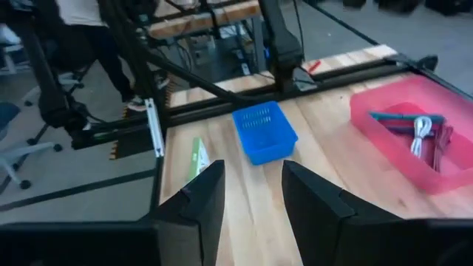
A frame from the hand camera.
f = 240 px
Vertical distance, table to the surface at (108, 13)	316 mm.
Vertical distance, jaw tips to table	328 mm.
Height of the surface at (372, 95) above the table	50 mm.
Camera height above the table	416 mm.
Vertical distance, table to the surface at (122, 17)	302 mm.
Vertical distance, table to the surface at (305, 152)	0 mm.
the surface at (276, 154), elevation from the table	22 mm.
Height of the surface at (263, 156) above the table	29 mm.
